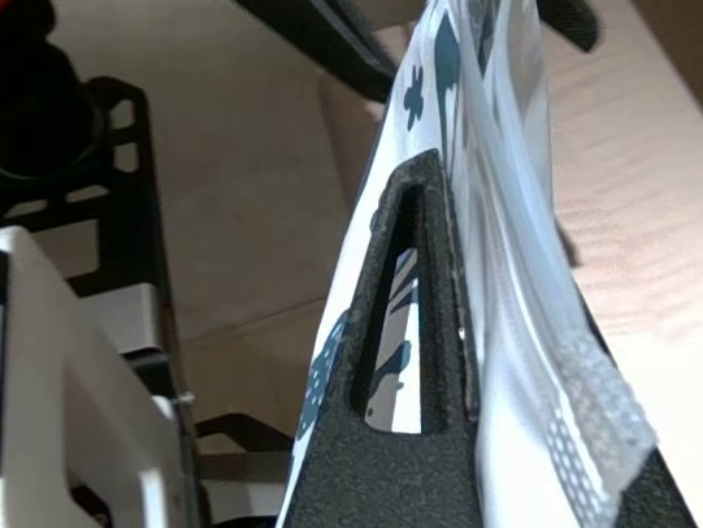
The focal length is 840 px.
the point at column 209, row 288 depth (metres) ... 1.35
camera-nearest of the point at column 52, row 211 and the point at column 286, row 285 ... point at column 52, row 211
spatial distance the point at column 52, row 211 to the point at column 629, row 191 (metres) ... 0.43
